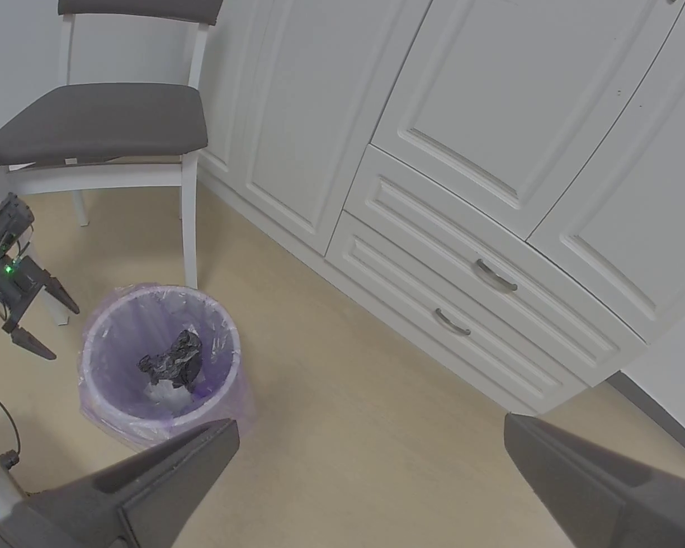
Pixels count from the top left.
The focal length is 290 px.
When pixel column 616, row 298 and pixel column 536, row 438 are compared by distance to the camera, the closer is pixel column 536, row 438.
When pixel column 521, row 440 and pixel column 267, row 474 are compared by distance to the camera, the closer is pixel column 521, row 440.
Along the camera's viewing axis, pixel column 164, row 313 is 44.3cm out.
